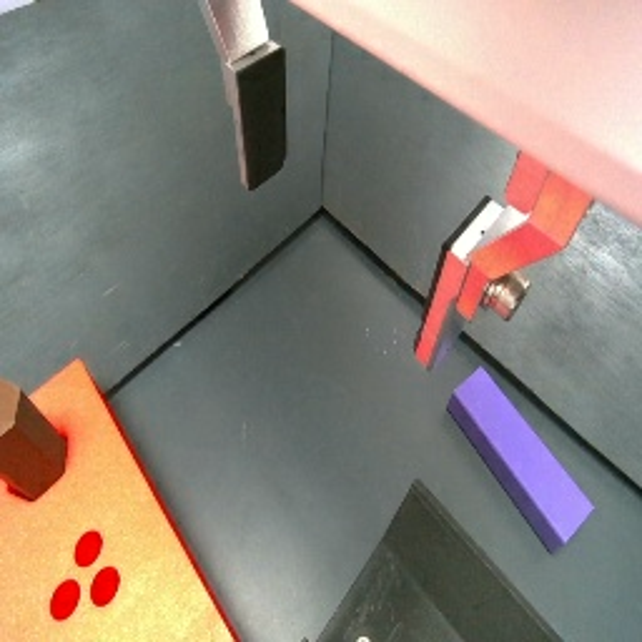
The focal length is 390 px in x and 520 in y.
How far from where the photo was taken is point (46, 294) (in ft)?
0.941

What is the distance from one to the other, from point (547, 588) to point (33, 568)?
31.0 centimetres

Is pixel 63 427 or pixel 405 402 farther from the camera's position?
pixel 405 402

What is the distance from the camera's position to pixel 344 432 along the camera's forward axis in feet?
0.997

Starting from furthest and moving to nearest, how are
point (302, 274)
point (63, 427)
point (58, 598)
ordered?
point (302, 274)
point (63, 427)
point (58, 598)

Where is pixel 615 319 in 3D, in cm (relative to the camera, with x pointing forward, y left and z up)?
(28.3, -22.0, 0.2)

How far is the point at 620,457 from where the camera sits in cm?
28.0

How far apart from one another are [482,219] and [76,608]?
0.791 ft

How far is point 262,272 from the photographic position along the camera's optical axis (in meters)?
0.379

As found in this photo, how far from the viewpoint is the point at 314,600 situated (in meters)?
0.250

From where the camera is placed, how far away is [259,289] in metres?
0.369

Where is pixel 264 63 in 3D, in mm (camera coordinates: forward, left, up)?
(159, 20, 80)

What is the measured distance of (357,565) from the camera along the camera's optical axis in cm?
26.0

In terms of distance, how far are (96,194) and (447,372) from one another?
0.301 metres

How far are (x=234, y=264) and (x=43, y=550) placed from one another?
0.214 metres

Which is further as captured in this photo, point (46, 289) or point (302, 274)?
point (302, 274)

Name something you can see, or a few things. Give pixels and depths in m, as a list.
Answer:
- purple bar [520,457]: 0.274 m

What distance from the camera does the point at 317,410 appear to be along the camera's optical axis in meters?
0.313
